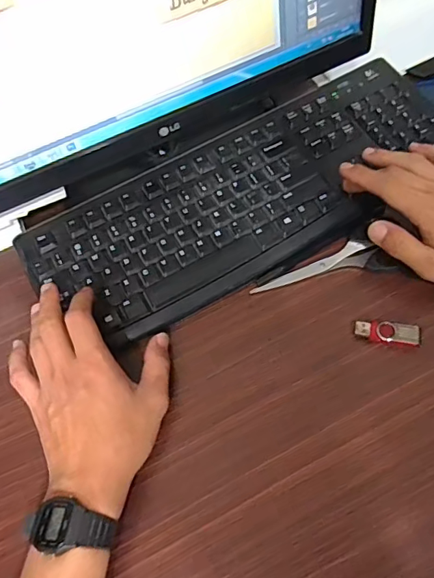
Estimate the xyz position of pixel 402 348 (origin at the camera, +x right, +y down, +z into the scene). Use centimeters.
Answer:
(15.7, 5.0, 39.9)

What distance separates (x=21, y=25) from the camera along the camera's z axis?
1.100 ft

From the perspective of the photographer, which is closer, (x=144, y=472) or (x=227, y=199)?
(x=144, y=472)

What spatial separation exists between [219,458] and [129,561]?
0.094 m

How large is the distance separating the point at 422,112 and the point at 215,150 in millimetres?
222

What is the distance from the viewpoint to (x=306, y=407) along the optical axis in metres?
0.385

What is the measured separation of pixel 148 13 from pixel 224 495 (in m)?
0.367

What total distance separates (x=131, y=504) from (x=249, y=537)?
0.300ft

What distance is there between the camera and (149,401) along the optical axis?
1.212 feet

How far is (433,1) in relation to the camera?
0.707 metres

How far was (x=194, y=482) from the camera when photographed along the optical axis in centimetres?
36.3

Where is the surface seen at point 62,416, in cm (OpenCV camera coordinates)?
(-11.4, 9.4, 35.5)

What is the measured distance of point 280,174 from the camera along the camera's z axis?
47.4cm

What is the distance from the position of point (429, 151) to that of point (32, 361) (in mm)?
395

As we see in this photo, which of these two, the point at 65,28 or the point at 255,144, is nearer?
the point at 65,28

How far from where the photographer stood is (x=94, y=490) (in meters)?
0.330

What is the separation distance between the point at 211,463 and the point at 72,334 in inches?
5.77

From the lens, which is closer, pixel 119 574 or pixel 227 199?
pixel 119 574

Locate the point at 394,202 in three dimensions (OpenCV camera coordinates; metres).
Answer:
(0.151, -0.074, 0.404)

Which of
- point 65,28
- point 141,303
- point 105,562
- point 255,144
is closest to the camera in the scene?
point 105,562

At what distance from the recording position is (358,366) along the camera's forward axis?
39.8 centimetres

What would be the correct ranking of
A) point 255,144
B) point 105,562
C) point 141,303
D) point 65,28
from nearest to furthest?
point 105,562
point 65,28
point 141,303
point 255,144

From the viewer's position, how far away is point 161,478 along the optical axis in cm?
36.5
